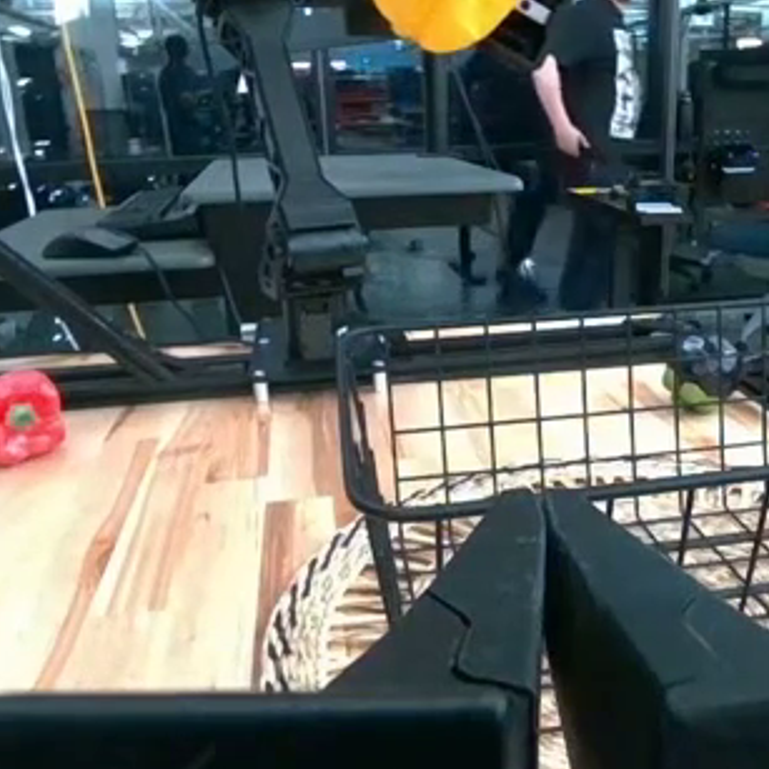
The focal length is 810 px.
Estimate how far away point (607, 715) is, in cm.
7.3
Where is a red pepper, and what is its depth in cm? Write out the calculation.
Location: (8, 407)
Edge pixels: (0, 375), (26, 456)
Apparent span = √((26 - 0)² + (456 - 375)²) = 85 px
True span ≈ 6.3 cm
Distance = focal length · true span / apparent span = 810 · 6.3 / 85 = 60.0 cm
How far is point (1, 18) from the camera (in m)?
3.33
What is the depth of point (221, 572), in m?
0.46
